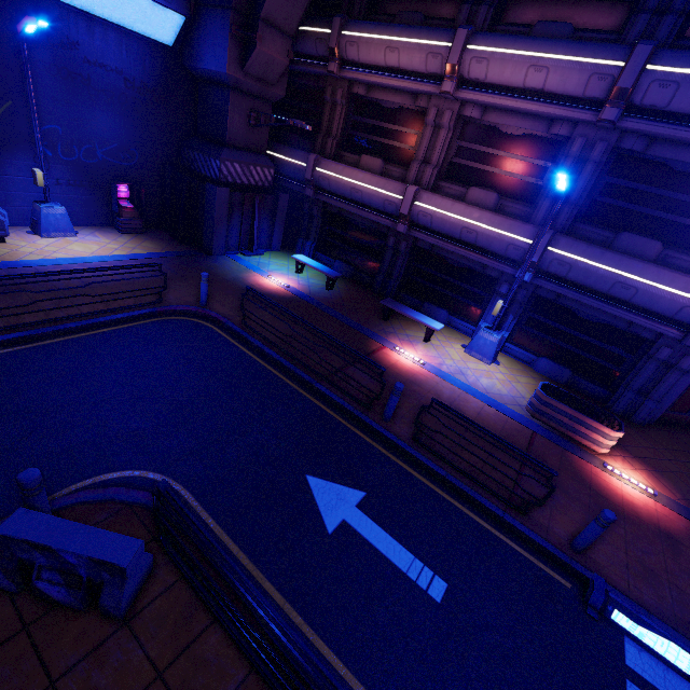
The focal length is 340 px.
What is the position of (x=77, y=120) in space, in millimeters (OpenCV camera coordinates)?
(-9513, -7982, 12250)

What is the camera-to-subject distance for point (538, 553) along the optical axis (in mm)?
6445

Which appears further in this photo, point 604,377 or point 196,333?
point 604,377

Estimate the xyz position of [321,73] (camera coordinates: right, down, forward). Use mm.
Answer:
(-984, -11513, 14648)

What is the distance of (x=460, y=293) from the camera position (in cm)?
1424

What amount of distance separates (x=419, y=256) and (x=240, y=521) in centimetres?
1242

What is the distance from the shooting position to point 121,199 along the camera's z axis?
14219 millimetres

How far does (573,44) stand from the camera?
31.1ft

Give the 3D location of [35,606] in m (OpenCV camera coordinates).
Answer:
(-3.54, 2.98, 3.94)

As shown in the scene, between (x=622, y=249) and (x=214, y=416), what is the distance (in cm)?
1261

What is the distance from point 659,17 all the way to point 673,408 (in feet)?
37.0

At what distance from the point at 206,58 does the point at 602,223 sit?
15.0 meters

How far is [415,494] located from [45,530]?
5.72 m

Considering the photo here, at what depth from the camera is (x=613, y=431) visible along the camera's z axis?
8.96 metres

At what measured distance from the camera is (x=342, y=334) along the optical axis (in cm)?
1157

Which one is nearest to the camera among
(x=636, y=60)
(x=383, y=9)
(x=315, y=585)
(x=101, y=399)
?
(x=315, y=585)

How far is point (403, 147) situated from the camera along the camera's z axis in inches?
549

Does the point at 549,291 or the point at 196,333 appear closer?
the point at 196,333

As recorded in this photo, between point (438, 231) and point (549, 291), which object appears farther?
point (438, 231)

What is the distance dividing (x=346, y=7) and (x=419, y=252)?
382 inches

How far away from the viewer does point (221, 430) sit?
7.04m

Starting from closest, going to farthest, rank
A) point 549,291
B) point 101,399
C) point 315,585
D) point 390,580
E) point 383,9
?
point 315,585, point 390,580, point 101,399, point 549,291, point 383,9

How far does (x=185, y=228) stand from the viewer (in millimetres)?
15289
